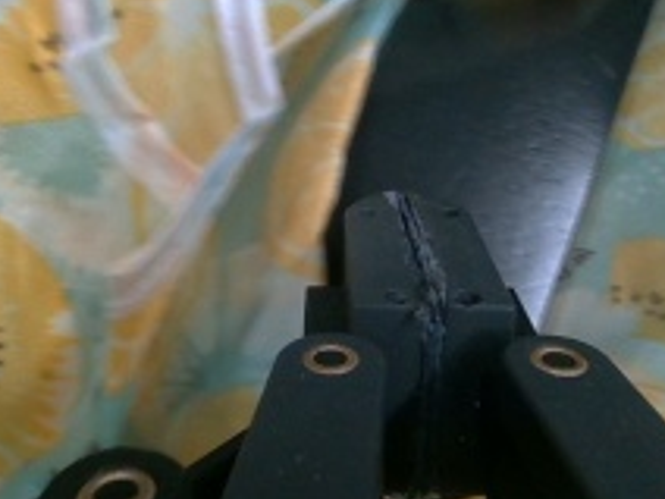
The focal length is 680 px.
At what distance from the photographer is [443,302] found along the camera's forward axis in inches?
3.19

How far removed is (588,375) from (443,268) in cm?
2.4

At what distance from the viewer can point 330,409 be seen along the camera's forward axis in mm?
65

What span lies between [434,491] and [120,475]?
0.039 meters

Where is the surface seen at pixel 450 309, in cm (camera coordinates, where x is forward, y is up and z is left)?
(7.9, -0.7, -1.4)

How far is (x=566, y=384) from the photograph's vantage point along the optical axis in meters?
0.068

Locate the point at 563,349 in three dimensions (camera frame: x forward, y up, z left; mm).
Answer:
(74, -11, -25)

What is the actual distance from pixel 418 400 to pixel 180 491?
0.105 ft

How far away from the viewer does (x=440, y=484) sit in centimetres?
8.3

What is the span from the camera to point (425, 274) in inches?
3.46

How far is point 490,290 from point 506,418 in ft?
0.055

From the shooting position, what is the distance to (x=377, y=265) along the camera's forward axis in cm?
9.0

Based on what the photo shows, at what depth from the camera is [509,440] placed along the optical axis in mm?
72

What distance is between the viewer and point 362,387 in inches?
2.66

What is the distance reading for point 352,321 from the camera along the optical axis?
8.1 centimetres

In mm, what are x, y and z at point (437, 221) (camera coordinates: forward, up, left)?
(103, 4, -16)

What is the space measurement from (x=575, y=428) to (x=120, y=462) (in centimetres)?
4.1
